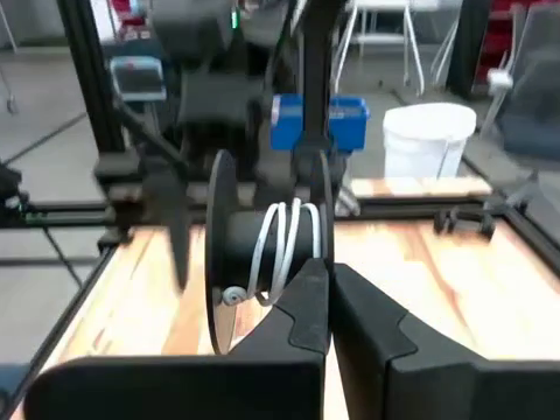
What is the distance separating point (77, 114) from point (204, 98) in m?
4.126

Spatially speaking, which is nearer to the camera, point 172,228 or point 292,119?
point 172,228

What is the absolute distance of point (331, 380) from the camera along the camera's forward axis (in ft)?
1.419

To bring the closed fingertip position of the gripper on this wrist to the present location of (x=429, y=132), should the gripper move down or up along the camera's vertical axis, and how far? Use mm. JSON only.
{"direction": "up", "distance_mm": 361}

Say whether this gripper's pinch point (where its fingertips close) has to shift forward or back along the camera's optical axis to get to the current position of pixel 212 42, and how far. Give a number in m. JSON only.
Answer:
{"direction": "forward", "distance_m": 0.158}

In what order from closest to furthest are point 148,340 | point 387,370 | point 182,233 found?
point 387,370 < point 182,233 < point 148,340

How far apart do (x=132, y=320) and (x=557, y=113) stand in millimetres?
2317

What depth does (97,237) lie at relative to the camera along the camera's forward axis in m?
2.025

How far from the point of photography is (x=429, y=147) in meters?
1.670

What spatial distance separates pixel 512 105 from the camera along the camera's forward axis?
2033 mm

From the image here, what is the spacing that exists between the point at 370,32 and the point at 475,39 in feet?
4.877

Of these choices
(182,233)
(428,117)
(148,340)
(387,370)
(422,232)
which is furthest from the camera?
(428,117)

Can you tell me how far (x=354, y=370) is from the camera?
0.077 m

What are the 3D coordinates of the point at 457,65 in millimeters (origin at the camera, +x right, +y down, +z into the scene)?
(1814, -1469, 3773)

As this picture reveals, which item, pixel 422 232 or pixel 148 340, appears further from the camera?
pixel 422 232

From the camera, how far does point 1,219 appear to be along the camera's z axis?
72.2 centimetres

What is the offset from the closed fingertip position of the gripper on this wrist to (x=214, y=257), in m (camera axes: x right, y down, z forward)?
(-0.034, -0.005, 0.002)

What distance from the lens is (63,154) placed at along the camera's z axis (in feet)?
9.720

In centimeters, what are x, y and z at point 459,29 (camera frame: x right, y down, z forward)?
(178.4, -179.6, 368.3)

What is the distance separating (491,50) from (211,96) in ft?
13.970

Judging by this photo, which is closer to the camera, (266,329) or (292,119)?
(266,329)

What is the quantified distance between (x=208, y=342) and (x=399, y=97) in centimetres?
417.2

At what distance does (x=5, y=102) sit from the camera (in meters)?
4.195

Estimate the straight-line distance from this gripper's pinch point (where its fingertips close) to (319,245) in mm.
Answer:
11

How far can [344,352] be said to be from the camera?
0.084m

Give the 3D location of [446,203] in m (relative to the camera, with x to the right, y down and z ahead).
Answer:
(0.334, -0.013, 0.745)

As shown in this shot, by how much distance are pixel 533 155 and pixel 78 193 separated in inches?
101.61
